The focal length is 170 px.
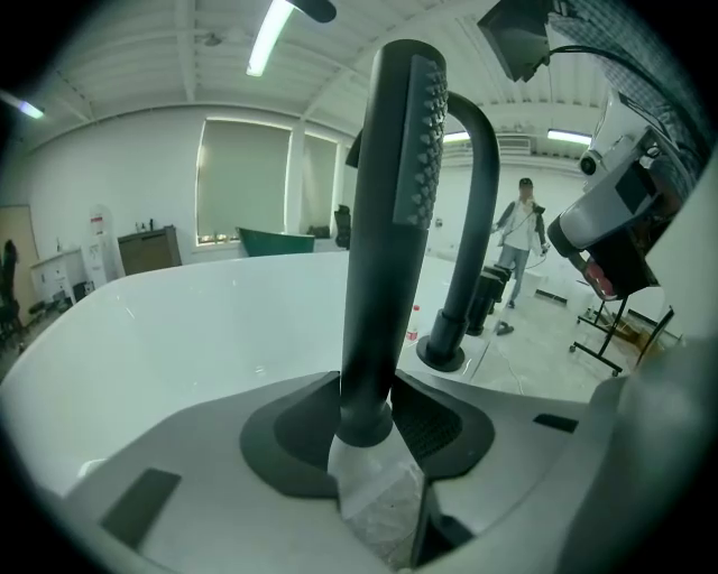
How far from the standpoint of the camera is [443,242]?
4256 millimetres

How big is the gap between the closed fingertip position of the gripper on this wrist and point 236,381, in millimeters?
696

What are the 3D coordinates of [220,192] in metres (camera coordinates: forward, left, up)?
(2.180, 2.433, 1.595)

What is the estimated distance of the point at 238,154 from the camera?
2121 mm

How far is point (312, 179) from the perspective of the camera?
310.7cm

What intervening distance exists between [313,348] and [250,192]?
10.560ft

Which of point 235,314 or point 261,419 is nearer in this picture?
point 261,419

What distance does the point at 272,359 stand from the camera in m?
0.619

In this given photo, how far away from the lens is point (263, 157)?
2.417 m

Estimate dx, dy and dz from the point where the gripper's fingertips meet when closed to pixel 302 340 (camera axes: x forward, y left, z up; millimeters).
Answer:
(598, 275, -192)

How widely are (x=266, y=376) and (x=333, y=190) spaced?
12.554 feet

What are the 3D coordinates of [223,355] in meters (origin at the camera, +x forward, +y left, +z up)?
(0.504, 0.520, -0.266)

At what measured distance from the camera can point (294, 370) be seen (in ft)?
2.055

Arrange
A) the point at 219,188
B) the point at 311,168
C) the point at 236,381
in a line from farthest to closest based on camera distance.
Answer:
the point at 311,168
the point at 219,188
the point at 236,381

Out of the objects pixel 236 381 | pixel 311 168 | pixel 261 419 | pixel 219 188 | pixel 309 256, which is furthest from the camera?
pixel 311 168

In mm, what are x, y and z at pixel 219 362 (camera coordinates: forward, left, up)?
(489, 535, -291)

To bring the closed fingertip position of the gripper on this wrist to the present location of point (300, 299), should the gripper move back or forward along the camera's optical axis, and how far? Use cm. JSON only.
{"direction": "forward", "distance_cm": 59.9}

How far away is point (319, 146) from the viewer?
2.915 metres

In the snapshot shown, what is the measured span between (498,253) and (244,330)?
14.895ft

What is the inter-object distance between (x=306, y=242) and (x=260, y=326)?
240.6 centimetres

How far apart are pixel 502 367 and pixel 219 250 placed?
3925mm

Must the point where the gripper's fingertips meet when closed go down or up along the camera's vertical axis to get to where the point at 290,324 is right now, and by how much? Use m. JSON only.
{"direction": "down", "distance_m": 0.115}

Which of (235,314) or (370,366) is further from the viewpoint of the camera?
(235,314)

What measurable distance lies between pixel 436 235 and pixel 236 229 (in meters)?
4.553

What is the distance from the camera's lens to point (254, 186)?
2523mm

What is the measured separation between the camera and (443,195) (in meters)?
3.899
